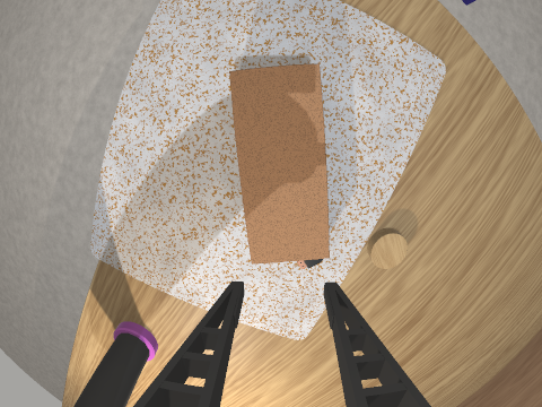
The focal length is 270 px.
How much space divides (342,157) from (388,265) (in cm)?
16.3

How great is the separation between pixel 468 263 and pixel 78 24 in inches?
77.99

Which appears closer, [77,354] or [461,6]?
[77,354]

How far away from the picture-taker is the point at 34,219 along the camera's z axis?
142.7 cm

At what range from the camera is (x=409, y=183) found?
13.07 inches

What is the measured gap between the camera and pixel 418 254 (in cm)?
36.3

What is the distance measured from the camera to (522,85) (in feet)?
3.392

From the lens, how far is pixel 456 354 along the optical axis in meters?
0.434

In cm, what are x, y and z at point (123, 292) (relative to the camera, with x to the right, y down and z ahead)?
(-25.6, 15.2, 40.5)

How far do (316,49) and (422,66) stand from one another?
0.143 m

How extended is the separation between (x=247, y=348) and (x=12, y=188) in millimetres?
2133

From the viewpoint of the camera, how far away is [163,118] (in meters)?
0.318

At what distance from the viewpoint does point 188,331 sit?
42.2 centimetres

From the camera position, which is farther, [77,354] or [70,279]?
[70,279]

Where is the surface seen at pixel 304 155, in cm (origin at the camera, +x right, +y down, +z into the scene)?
(3.4, -5.0, 27.7)

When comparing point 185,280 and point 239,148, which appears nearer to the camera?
point 239,148

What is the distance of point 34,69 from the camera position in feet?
3.693
